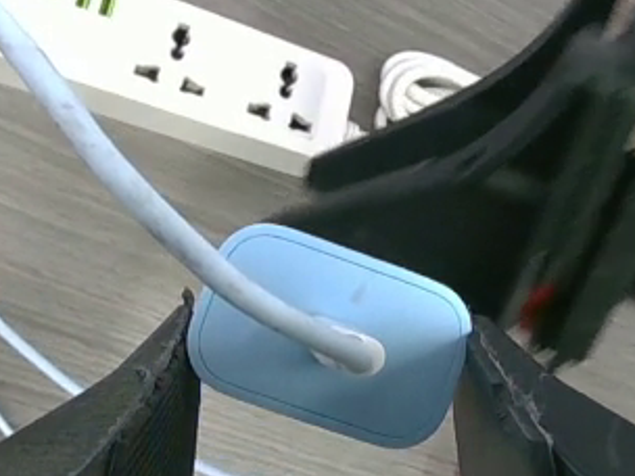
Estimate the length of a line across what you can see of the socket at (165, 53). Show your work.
True size ≈ 5.6 cm
Opposite edges: (137, 127), (185, 2)
Size in the image = √((185 - 137)² + (127 - 2)²) = 134 px
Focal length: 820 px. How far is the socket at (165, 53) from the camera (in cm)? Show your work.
Distance from the camera = focal length × true size / size in the image = 820 × 5.6 / 134 = 34.3 cm
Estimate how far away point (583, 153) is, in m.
0.181
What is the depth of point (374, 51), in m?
0.414
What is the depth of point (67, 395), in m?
0.326
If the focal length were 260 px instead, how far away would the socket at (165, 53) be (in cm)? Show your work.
Distance from the camera = focal length × true size / size in the image = 260 × 5.6 / 134 = 10.9 cm
